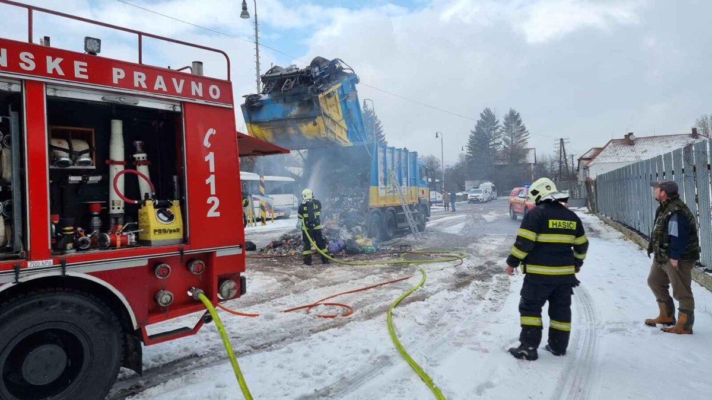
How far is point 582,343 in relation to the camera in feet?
14.9

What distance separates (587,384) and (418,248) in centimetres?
832

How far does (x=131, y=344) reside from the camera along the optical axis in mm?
3359

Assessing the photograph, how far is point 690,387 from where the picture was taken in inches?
137

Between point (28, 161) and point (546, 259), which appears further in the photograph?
point (546, 259)

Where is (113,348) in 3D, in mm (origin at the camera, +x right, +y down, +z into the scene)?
(-1741, 1063, 3123)

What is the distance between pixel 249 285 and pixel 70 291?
14.5 ft

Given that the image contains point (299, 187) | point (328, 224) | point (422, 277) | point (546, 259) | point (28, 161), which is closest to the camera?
point (28, 161)

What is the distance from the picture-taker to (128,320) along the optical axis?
3.32 metres

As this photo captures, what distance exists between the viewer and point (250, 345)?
458cm

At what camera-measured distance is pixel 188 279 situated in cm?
371

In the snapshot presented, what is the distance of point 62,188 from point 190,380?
189 cm

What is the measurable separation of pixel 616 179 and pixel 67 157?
1755 centimetres

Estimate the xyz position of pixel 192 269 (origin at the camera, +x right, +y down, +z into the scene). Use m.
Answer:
(-1.36, 0.58, 3.64)

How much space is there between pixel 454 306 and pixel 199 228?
12.5ft

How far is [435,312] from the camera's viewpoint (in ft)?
18.9

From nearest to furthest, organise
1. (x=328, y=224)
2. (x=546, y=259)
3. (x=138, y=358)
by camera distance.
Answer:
(x=138, y=358) → (x=546, y=259) → (x=328, y=224)

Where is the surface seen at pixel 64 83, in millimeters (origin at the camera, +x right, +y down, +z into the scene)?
(-1990, -793, 2975)

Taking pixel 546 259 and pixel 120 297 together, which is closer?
pixel 120 297

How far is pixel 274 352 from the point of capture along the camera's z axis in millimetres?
4352

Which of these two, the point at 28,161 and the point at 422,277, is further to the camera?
the point at 422,277

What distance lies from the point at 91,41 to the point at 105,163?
0.95m

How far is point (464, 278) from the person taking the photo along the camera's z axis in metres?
7.94
